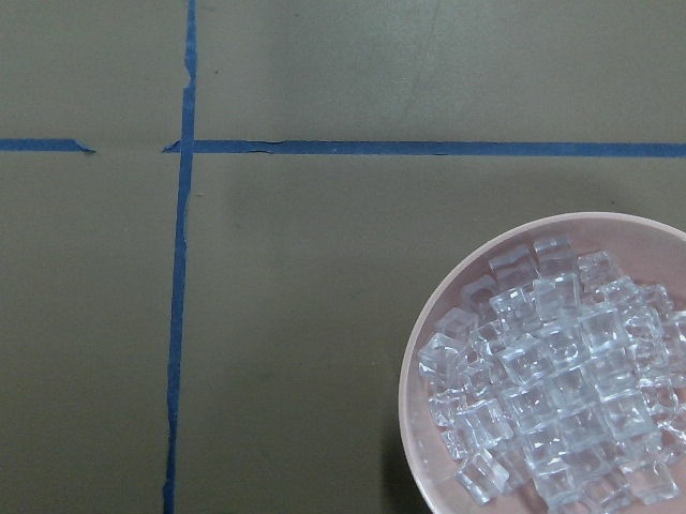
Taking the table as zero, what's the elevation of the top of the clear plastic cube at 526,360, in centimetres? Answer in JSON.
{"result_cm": 6.0}
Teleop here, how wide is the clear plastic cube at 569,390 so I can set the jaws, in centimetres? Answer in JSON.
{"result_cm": 2.3}
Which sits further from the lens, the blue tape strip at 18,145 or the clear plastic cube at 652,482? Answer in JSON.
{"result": "blue tape strip"}
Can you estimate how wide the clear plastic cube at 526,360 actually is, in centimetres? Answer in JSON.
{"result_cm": 2.6}
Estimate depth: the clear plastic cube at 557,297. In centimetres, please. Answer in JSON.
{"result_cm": 29.2}
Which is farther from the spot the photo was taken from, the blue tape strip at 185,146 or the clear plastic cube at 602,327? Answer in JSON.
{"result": "blue tape strip"}
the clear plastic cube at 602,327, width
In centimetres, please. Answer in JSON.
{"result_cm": 2.4}
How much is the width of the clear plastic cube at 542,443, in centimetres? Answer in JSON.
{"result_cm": 2.4}
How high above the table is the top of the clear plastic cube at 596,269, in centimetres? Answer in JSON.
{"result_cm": 5.1}
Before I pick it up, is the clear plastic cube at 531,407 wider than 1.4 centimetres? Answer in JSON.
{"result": true}
